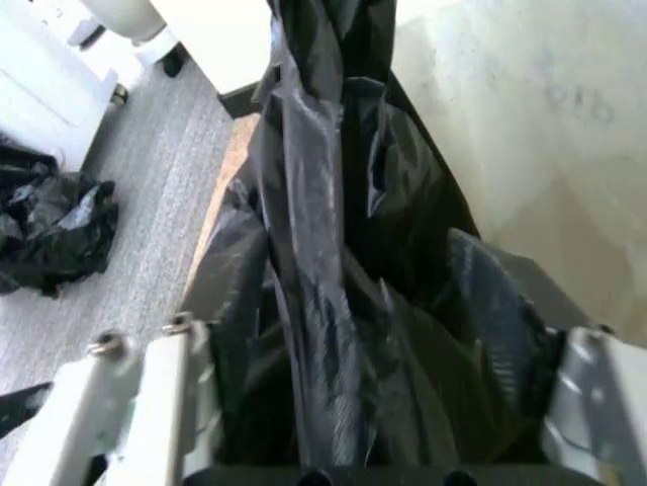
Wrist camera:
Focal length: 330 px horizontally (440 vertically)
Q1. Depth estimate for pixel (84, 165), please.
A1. 1119 mm.

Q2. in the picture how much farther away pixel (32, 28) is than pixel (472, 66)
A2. 706 mm.

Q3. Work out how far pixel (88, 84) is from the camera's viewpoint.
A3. 1035 mm.

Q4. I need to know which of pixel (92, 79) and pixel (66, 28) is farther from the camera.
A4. Pixel (66, 28).

